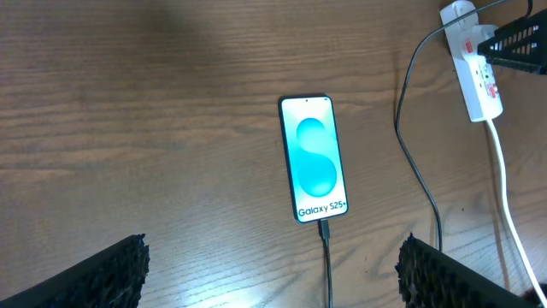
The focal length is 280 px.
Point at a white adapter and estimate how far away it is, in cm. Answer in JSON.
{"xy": [467, 34], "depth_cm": 43.8}
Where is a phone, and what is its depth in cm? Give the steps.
Location: (306, 110)
Endpoints: (303, 95), (322, 218)
Size in the image = sqrt((322 - 303)^2 + (218 - 95)^2) = 124 px
Real size ≈ 15.9 cm
Distance from the camera = focal length * real size / size in the image = 280 * 15.9 / 124 = 35.9 cm
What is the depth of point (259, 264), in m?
0.325
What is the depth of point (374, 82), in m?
0.415
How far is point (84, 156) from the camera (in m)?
0.274
